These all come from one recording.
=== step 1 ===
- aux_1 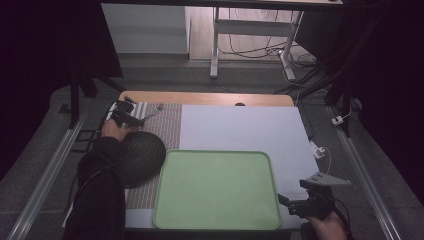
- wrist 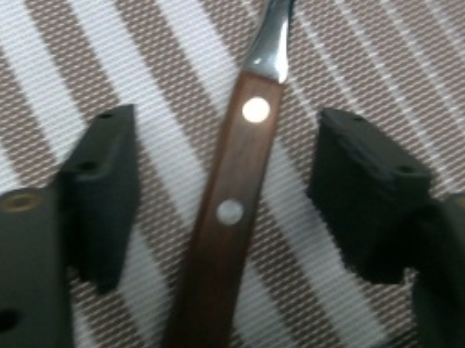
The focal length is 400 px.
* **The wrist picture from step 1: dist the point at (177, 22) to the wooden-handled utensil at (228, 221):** 6 cm.
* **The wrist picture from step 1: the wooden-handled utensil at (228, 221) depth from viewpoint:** 9 cm.
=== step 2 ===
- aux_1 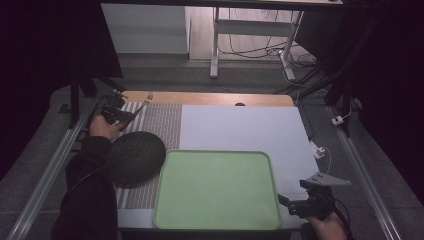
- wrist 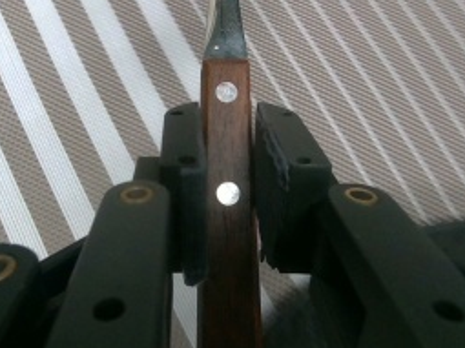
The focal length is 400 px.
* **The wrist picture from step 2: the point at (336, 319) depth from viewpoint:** 8 cm.
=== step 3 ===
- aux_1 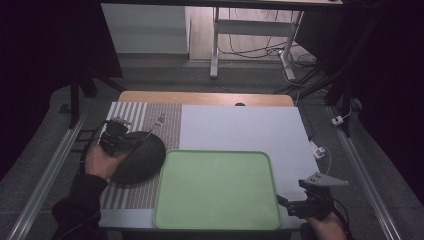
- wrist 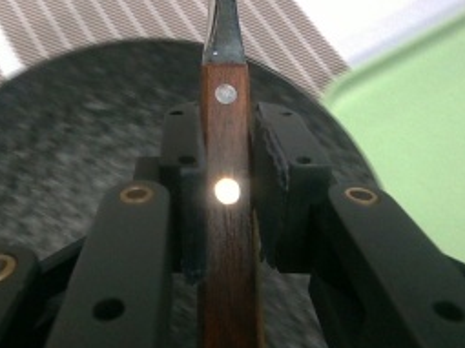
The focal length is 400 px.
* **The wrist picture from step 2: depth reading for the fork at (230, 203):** 10 cm.
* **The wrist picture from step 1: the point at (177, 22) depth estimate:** 11 cm.
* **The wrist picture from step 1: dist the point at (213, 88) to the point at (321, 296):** 6 cm.
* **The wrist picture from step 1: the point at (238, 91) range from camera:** 10 cm.
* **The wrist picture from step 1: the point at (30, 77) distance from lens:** 11 cm.
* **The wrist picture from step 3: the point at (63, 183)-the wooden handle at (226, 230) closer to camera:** The wooden handle at (226, 230).
